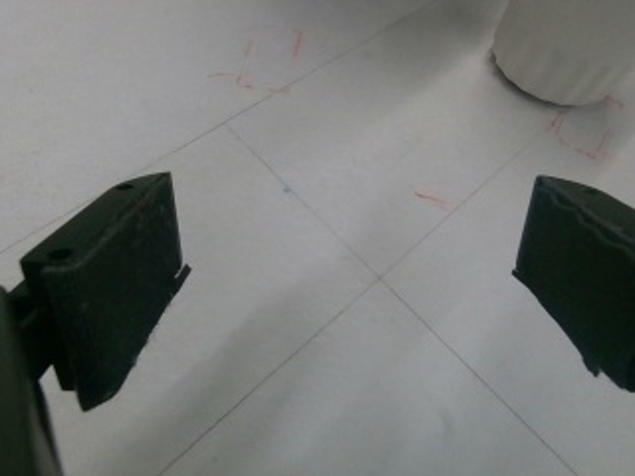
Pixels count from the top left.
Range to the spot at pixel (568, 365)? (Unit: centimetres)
The depth is 14.5 centimetres.
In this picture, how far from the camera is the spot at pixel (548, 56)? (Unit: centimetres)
Somewhere near 18.2 centimetres.
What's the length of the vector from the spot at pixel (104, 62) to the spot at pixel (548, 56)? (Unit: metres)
That's roughly 0.195 metres.
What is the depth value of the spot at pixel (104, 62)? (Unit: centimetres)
About 19.3 centimetres from the camera.
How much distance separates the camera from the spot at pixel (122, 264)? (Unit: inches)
The spot at pixel (122, 264) sits about 3.0 inches away.
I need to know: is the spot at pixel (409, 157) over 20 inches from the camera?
No.
